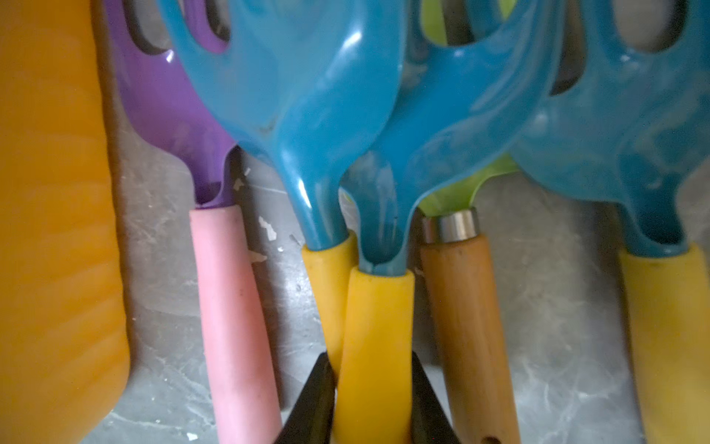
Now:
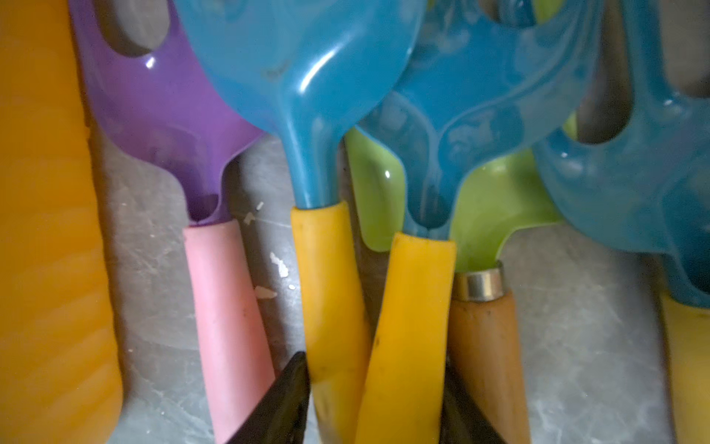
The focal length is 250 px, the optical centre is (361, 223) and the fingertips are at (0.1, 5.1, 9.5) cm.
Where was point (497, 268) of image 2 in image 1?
[470, 211]
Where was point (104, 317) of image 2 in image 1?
[111, 288]
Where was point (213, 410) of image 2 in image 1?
[213, 380]
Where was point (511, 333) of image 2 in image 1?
[486, 276]
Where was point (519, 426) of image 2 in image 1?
[500, 380]
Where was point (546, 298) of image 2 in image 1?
[524, 250]
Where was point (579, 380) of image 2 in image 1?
[562, 331]
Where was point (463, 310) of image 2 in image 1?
[436, 251]
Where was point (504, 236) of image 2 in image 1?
[478, 184]
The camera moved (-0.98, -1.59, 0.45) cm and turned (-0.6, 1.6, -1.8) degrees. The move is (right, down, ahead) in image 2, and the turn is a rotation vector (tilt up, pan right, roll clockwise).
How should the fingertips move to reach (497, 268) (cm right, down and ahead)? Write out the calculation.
In image 1: (470, 211)
Lens distortion: small
With the camera's turn undone = (470, 211) rotated by (0.6, -1.6, 1.8) degrees = (462, 212)
Shift in y = 212 − 268 = -56 px
Pixels from centre = 212 − 223 = -11 px
Depth = (focal length × move down − pixels from centre × move ahead) ÷ shift = (250 × (-1.59) − (-11) × 0.45) ÷ (-56) = (-397.5 − (-4.95)) ÷ (-56) = -392.55 ÷ (-56) = 7.0 cm
Right of the camera = (x − centre x) × depth ÷ focal length = (497 − 361) × 7.0 ÷ 250 = 3.8 cm
Down from the camera = (y − centre y) × depth ÷ focal length = (268 − 223) × 7.0 ÷ 250 = 1.3 cm
From the fingertips = (right, down, depth) − fingertips = (3.8, 1.3, 7.0) − (0.1, 5.1, 9.5) = (3.7, -3.8, -2.5) cm
Is that point where the fingertips would close? no
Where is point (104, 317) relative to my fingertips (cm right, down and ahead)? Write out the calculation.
In image 1: (111, 288)
Lens distortion: small
With the camera's turn undone = (111, 288) rotated by (0.6, -1.6, 1.8) degrees = (95, 279)
Shift in y = 279 − 317 = -38 px
Pixels from centre = 279 − 223 = 56 px
Depth = (focal length × move down − pixels from centre × move ahead) ÷ shift = (250 × (-1.59) − 56 × 0.45) ÷ (-38) = (-397.5 − 25.2) ÷ (-38) = -422.7 ÷ (-38) = 11.1 cm
Right of the camera ≈ -11.5 cm
Down from the camera ≈ 3.9 cm
From the fingertips = (right, down, depth) − fingertips = (-11.5, 3.9, 11.1) − (0.1, 5.1, 9.5) = (-11.6, -1.2, 1.6) cm
Is that point where the fingertips would close? no
